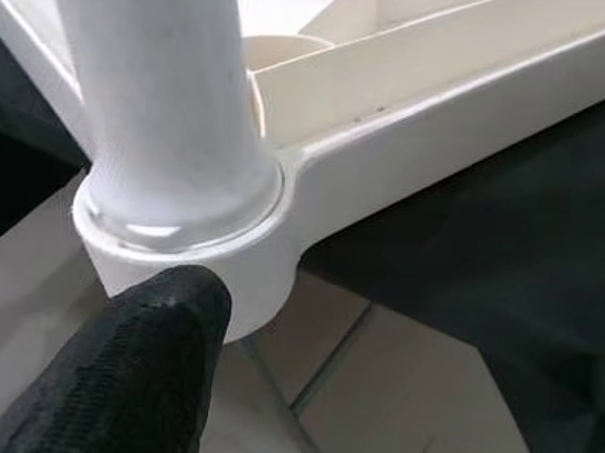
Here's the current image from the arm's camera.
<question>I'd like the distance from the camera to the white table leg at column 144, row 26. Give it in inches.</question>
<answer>5.5</answer>
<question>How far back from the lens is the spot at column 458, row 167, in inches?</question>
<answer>9.7</answer>
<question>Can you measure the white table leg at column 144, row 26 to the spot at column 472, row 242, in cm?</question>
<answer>13.8</answer>
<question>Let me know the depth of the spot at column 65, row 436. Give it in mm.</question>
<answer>65</answer>
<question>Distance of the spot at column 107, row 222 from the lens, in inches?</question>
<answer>7.1</answer>
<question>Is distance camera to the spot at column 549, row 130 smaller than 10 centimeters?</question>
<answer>no</answer>
